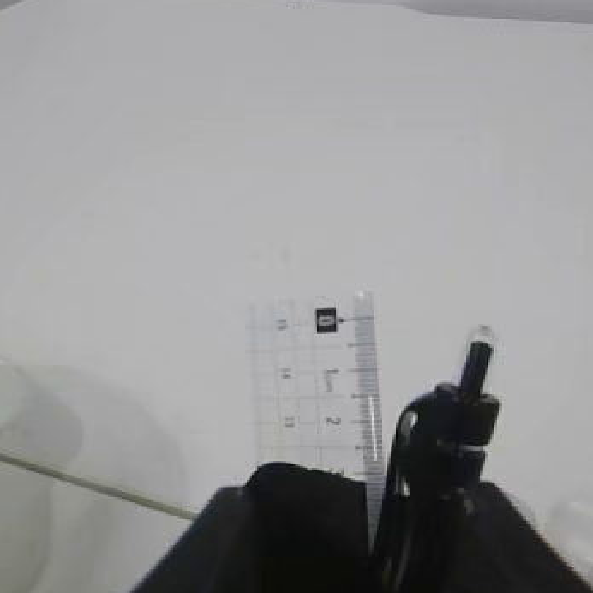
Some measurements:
Find: distance between gripper tips and the ruler near (338, 352). Give it in m. Answer: 0.047 m, roughly.
